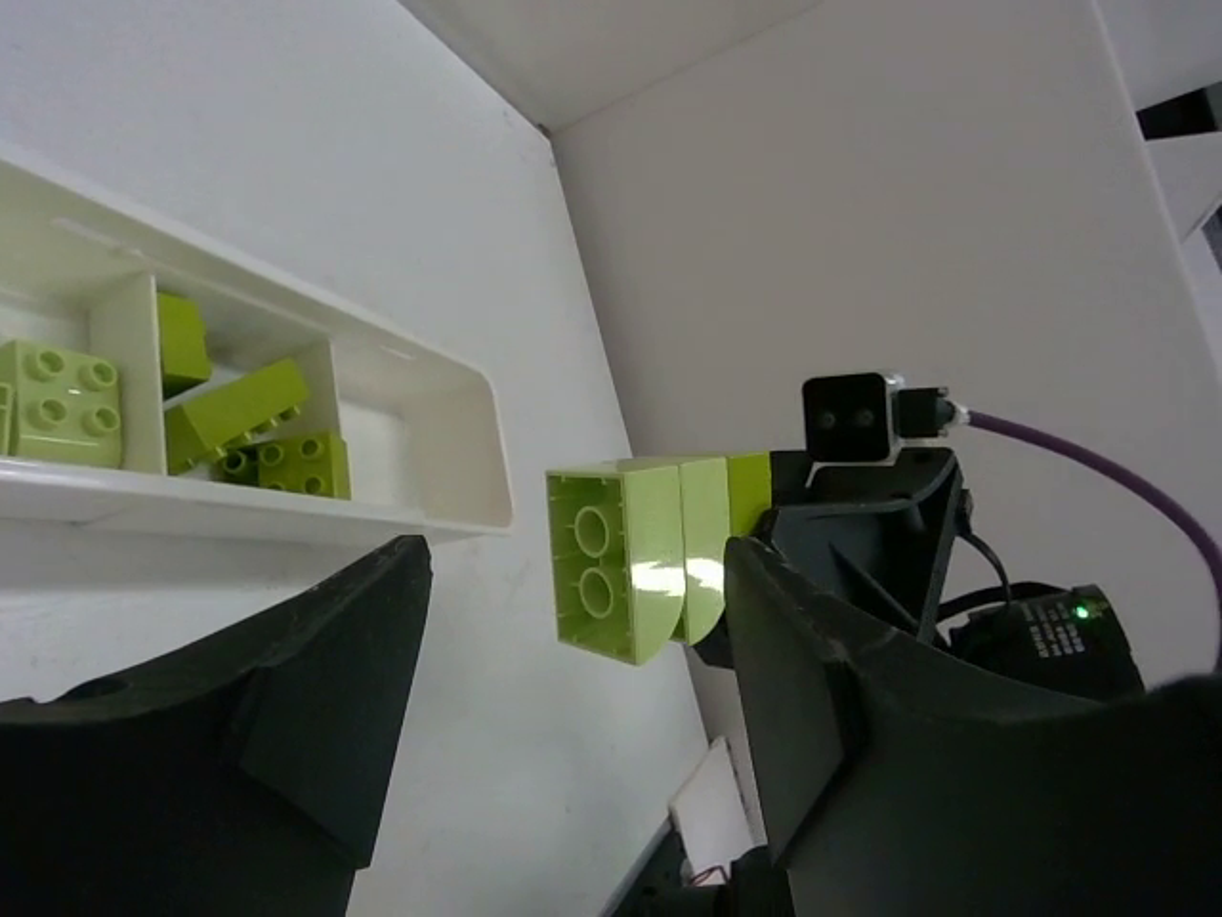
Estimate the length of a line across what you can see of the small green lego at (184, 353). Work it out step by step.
True size ≈ 3.5 cm
Edge pixels: (181, 297), (187, 389)
Size in pixels = √((187 - 181)² + (389 - 297)²) = 92 px
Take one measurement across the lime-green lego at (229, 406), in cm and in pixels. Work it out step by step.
True size ≈ 2.3 cm
Edge pixels: (221, 387), (244, 443)
Size in pixels = √((244 - 221)² + (443 - 387)²) = 61 px
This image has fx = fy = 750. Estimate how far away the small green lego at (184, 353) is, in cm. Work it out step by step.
Distance from the camera = focal length · true size / size in pixels = 750 · 3.5 / 92 = 28.5 cm
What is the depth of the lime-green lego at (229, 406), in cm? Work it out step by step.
Distance from the camera = focal length · true size / size in pixels = 750 · 2.3 / 61 = 28.3 cm
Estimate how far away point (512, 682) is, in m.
0.474
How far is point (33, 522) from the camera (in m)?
0.241
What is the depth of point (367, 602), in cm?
11.1
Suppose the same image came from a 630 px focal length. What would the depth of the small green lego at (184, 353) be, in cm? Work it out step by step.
Distance from the camera = focal length · true size / size in pixels = 630 · 3.5 / 92 = 24.0 cm
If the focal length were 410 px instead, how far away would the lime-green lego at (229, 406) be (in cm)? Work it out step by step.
Distance from the camera = focal length · true size / size in pixels = 410 · 2.3 / 61 = 15.5 cm
